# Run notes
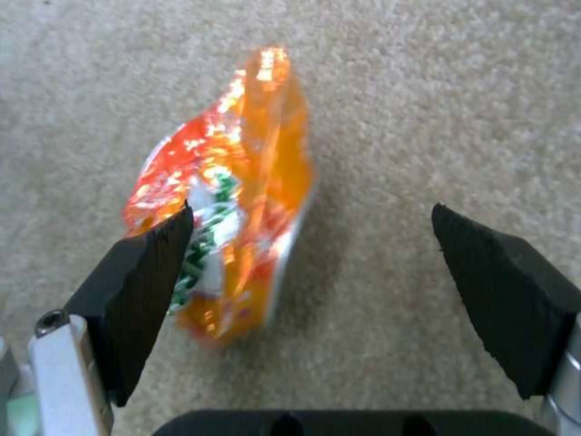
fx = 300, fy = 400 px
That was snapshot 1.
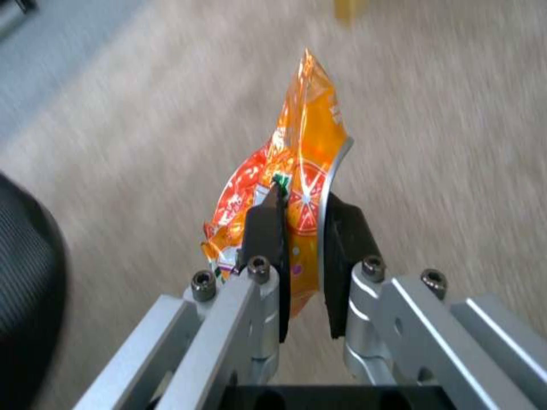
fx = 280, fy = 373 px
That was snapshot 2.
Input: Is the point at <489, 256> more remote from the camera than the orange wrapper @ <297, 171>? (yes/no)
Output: yes
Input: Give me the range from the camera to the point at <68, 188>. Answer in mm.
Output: 422
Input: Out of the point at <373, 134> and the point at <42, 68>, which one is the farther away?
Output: point at <42, 68>
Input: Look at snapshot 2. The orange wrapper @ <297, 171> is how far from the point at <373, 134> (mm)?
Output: 190
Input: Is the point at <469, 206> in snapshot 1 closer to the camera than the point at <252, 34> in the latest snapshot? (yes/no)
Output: yes
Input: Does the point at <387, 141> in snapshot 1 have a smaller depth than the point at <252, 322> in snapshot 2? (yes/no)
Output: no
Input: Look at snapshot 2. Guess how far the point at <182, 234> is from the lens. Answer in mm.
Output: 292
